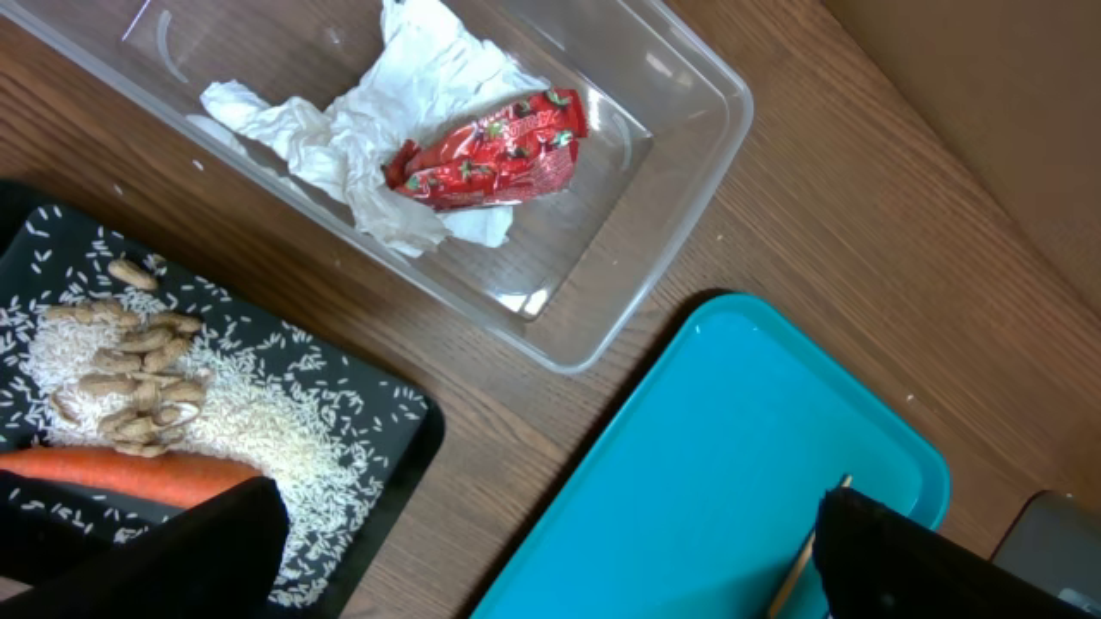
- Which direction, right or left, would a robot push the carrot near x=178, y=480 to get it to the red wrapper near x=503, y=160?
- Right.
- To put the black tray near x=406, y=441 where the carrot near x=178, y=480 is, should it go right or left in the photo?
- Left.
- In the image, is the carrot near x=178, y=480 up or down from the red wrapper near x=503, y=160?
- Down.
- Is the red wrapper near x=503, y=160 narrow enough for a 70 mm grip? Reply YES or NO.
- YES.
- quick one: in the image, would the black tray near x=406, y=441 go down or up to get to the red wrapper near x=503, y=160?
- Up.
